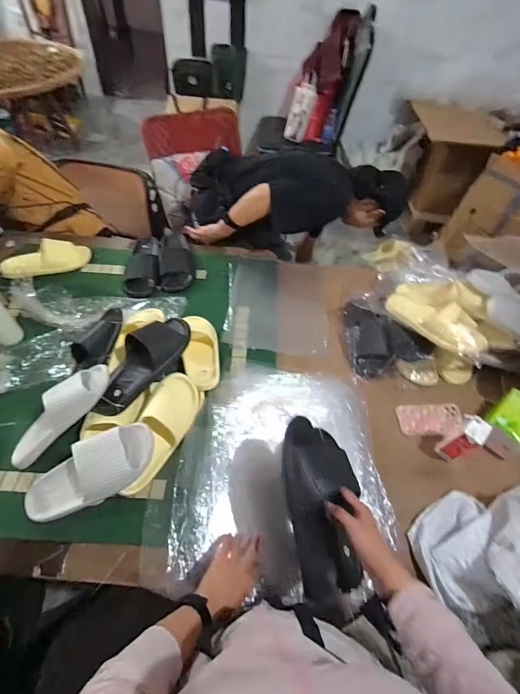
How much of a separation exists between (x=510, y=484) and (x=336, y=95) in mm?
1895

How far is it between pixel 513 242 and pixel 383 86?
1.52 meters

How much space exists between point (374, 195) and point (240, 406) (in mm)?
827

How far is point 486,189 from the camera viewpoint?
1479mm

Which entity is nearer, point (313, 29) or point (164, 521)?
point (164, 521)

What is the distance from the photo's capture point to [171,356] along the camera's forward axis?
75.8 cm

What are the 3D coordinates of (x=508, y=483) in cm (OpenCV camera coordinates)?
(54.3, 29.9, 74.9)

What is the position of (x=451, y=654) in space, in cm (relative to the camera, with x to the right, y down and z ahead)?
(22.0, 35.4, 39.5)

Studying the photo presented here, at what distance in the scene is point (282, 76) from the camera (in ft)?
6.16

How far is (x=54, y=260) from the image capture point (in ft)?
3.38

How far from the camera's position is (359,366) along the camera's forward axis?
88.1 centimetres

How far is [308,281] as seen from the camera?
1.10 meters

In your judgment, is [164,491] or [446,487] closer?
[164,491]

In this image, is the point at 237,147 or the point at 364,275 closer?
the point at 364,275

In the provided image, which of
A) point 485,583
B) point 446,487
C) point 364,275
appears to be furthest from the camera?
point 364,275

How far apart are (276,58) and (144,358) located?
1950 millimetres

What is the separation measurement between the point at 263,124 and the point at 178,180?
1.07 m

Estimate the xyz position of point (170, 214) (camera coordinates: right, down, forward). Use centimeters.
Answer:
(-37.8, -55.9, 144.1)

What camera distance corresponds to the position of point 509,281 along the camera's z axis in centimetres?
82.7

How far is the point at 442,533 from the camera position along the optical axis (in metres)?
0.68

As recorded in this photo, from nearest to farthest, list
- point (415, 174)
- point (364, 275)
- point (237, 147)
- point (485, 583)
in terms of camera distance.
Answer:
1. point (485, 583)
2. point (364, 275)
3. point (237, 147)
4. point (415, 174)

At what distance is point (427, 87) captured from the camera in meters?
1.77

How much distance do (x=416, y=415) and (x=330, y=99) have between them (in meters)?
1.74
